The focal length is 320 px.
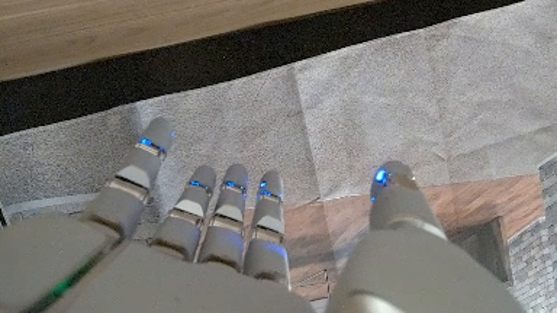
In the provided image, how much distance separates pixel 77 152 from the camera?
0.44 metres

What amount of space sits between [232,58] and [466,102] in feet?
1.24

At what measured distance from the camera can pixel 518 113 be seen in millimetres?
544

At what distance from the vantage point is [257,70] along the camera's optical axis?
0.50 meters

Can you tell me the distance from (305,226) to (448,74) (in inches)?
12.61

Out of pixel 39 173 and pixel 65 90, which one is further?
pixel 65 90

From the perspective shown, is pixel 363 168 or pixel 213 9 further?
pixel 363 168

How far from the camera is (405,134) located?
513 mm

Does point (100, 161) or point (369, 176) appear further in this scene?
point (369, 176)

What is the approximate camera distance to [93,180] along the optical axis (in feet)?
1.47

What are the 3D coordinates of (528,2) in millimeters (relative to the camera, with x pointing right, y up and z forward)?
(404, 228, 539)

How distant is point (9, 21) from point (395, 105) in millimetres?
483

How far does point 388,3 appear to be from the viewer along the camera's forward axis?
1.749ft

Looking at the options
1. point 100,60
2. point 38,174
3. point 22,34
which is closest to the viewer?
point 22,34

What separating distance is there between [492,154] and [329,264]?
1.057 ft

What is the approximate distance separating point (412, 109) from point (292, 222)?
0.827ft

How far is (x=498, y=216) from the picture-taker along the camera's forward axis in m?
0.54

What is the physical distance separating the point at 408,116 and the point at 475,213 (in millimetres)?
195

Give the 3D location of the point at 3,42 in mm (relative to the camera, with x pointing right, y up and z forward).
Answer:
(-299, 113, 362)

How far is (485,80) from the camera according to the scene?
1.750 ft

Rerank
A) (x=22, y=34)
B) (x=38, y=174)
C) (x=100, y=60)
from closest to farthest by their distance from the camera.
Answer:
(x=22, y=34) → (x=38, y=174) → (x=100, y=60)

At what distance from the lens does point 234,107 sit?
471 mm

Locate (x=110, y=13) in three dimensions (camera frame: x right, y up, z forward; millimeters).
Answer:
(-180, 140, 361)
